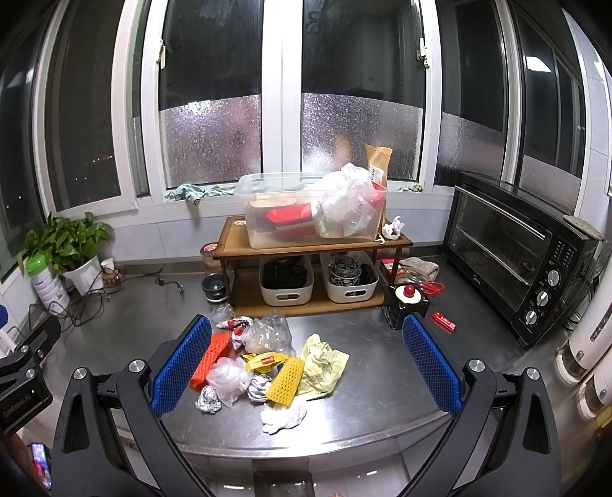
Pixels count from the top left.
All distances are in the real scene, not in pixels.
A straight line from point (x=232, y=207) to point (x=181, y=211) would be 6.6 inches long.
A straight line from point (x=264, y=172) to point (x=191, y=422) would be 26.4 inches long.
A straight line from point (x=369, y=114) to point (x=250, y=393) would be 31.0 inches long.
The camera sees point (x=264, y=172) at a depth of 26.5 inches.
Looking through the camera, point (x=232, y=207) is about 26.5 inches away.
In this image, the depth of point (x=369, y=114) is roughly 24.5 inches.
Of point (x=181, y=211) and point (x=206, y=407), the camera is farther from point (x=181, y=211).
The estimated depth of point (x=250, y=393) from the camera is 14.3 inches.
